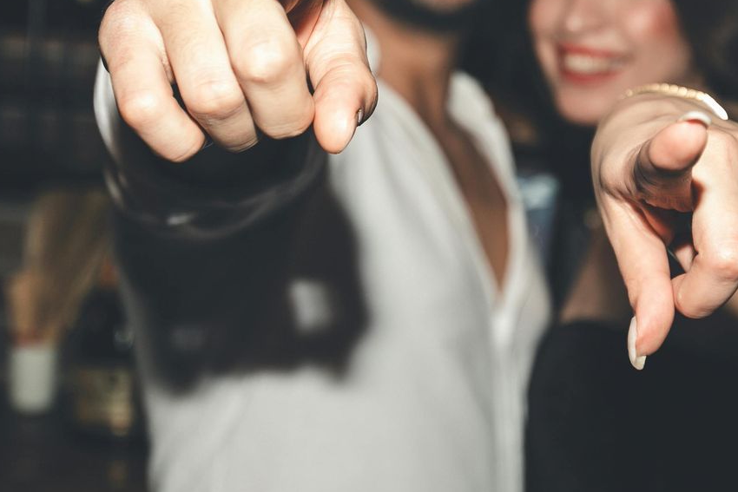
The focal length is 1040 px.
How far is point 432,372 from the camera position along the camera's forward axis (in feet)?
3.09

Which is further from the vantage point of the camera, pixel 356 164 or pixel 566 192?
pixel 566 192

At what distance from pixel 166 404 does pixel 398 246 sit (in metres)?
0.24

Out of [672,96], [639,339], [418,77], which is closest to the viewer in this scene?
[639,339]

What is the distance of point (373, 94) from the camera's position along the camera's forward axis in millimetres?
422

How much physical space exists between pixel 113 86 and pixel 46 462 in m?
0.97

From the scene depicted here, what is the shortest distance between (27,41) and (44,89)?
16 centimetres

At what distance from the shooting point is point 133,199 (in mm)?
606

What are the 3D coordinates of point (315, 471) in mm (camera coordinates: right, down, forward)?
(-42, 190, 915)

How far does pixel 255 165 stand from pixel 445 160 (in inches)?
21.7

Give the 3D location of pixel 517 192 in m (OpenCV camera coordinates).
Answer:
(0.17, -0.06, 1.17)

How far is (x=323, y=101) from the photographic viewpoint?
1.35 feet

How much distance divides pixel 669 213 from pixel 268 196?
22 centimetres

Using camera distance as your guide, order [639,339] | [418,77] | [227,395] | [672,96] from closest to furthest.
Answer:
[639,339]
[672,96]
[227,395]
[418,77]

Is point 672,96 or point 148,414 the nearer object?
point 672,96

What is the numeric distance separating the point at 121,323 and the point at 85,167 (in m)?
0.21

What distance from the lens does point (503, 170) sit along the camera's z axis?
1.21 meters

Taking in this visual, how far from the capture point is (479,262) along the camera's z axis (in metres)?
1.00

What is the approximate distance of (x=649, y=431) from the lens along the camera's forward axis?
887 mm

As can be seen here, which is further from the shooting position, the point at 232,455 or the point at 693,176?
the point at 232,455

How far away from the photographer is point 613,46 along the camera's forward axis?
1.13m

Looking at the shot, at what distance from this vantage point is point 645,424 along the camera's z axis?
0.89 m

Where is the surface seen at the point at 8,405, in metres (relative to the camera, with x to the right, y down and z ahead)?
(-0.50, 0.22, 1.57)
